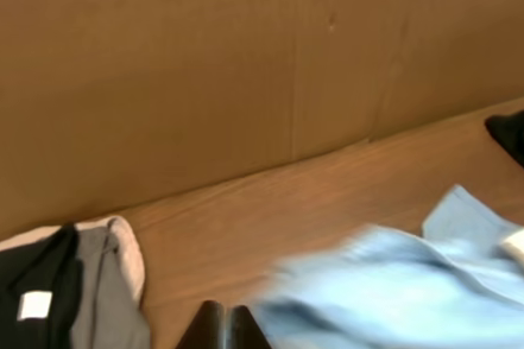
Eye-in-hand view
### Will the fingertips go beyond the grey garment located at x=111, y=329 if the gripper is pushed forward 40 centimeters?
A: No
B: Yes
B

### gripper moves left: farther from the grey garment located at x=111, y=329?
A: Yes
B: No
B

